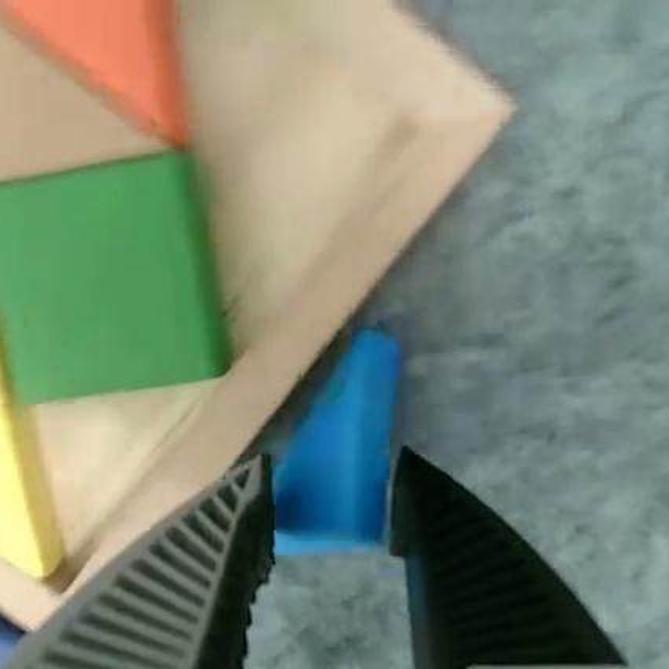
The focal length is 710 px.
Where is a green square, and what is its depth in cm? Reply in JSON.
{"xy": [97, 259], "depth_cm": 11.6}
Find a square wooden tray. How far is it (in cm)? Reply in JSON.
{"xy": [340, 119], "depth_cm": 11.4}
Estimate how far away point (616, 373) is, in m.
0.123
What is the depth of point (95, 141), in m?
0.112
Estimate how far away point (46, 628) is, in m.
0.085
